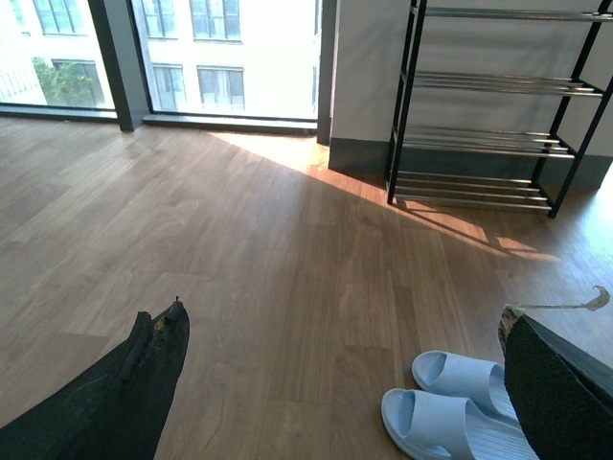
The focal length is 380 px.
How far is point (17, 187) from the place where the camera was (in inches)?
49.14

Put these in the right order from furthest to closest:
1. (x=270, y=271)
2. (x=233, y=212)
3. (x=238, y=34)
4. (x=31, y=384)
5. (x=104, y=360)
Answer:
(x=238, y=34), (x=233, y=212), (x=270, y=271), (x=31, y=384), (x=104, y=360)

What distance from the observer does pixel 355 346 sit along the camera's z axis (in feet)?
2.352

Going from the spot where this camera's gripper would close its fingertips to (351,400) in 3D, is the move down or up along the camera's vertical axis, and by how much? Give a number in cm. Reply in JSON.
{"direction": "down", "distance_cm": 25.1}

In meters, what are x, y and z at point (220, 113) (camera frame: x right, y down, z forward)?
(-0.402, -0.575, 1.798)

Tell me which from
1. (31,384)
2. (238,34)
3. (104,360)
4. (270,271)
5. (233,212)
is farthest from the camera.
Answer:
(238,34)

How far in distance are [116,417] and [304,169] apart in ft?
4.319

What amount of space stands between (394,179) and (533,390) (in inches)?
44.44

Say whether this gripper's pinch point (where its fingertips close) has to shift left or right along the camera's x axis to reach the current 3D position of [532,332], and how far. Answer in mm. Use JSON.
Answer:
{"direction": "right", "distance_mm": 42}

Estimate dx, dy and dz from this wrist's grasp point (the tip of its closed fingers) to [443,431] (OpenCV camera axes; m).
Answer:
(0.184, 0.253, 0.428)

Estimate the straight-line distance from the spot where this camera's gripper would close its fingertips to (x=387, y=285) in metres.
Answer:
0.780

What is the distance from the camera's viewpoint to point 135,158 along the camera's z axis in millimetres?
1445

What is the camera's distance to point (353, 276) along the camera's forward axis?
34.69 inches

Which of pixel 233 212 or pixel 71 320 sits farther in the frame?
pixel 233 212

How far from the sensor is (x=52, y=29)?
5.553 feet

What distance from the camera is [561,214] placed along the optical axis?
3.676ft

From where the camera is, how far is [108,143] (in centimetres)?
158.8

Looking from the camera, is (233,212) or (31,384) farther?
(233,212)

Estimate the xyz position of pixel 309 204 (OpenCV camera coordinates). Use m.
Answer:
(0.011, -0.093, 1.154)

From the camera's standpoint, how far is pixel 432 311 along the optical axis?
789 millimetres

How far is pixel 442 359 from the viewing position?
644 millimetres

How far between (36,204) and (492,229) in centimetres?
134.0

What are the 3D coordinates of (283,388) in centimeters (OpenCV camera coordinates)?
(-3.9, 25.9, 64.5)

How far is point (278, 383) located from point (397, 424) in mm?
206

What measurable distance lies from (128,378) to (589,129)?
1.295 m

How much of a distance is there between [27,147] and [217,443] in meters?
1.544

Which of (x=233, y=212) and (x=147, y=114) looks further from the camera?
(x=147, y=114)
